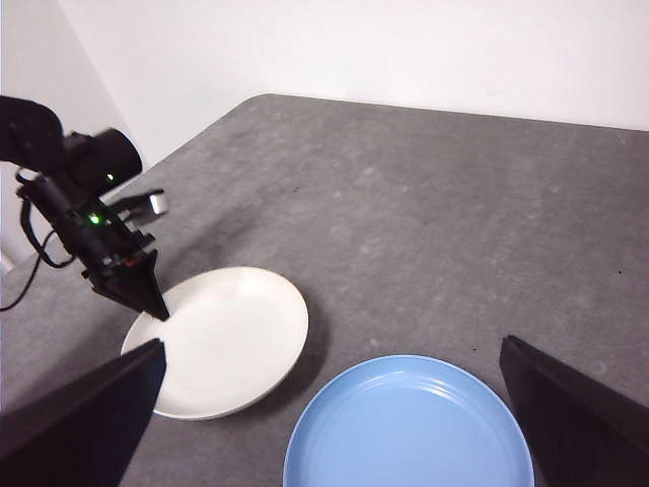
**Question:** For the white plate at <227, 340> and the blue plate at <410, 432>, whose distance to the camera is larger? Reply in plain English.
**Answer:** Seen from the camera, of the white plate at <227, 340> and the blue plate at <410, 432> the further one is the white plate.

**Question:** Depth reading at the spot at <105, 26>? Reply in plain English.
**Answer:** The distance from the camera to the spot at <105, 26> comes out to 45.8 inches.

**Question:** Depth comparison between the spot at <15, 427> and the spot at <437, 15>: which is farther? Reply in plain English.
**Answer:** Of the spot at <15, 427> and the spot at <437, 15>, the more distant from the viewpoint is the spot at <437, 15>.

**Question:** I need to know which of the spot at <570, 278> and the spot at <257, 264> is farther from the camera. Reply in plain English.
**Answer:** Given the spot at <570, 278> and the spot at <257, 264>, the farther one from the lens is the spot at <257, 264>.

